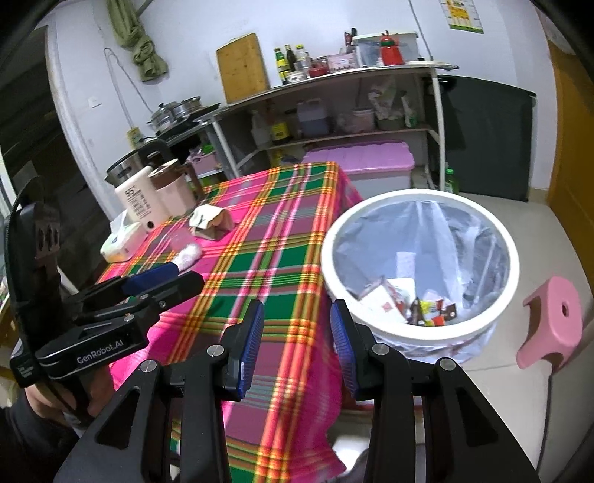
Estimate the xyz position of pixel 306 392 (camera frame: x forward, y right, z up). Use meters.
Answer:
(0.166, 0.009, -0.120)

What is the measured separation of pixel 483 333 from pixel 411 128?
107.9cm

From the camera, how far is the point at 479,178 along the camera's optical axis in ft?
2.997

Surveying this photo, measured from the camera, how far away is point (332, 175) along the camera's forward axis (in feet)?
1.430

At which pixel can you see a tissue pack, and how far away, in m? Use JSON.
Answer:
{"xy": [120, 244], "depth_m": 0.426}

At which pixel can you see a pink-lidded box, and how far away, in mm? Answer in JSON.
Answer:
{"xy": [359, 164], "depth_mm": 882}

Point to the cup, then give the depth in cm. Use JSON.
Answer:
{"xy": [189, 255], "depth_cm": 33.4}

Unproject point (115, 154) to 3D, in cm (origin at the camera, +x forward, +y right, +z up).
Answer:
(102.6, -114.7, 61.1)

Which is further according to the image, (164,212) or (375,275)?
(164,212)

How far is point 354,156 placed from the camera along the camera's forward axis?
956 mm

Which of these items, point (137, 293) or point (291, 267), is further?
point (291, 267)

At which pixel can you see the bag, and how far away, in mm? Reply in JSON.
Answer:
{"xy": [210, 223], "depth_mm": 348}

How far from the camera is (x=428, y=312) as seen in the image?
0.880 ft

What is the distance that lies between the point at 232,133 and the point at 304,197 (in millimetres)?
943

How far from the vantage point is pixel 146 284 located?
175 mm

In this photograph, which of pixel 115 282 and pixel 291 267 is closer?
pixel 115 282

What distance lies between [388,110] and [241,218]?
3.177 feet

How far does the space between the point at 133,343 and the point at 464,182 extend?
1.428 metres

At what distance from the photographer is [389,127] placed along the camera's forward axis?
0.955 meters

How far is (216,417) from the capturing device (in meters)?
0.047

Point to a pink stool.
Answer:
(553, 323)

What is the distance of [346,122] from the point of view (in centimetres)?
102.8
